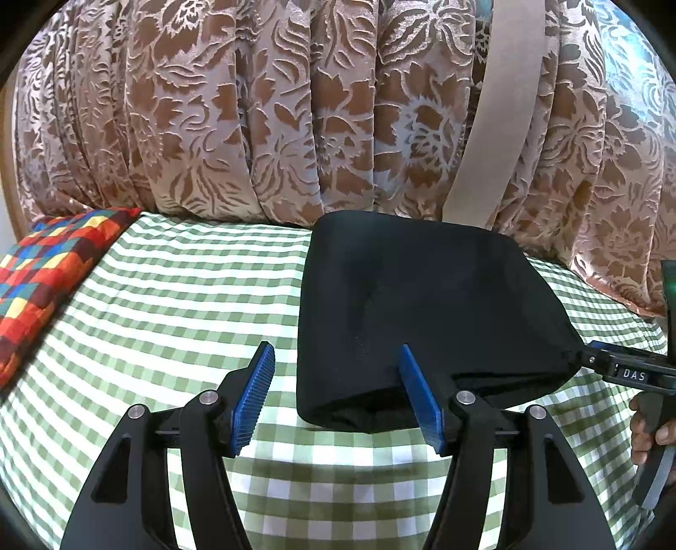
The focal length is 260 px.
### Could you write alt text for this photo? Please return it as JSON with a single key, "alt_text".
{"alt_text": "Black gripper fingers with blue pads reach toward a folded black cloth on a green and white checked surface."}

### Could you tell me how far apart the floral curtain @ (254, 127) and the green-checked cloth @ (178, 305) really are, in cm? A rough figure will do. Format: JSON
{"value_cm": 25}

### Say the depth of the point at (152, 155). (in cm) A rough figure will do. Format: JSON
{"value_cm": 30}

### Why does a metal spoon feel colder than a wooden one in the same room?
Metal conducts heat away from your hand faster.

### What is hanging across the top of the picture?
It is a shiny brownish curtain with a floral pattern.

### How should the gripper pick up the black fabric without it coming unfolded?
Pinch all the layers together and lift slowly.

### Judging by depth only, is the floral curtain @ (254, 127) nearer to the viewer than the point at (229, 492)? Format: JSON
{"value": false}

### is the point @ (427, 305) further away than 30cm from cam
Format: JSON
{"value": false}

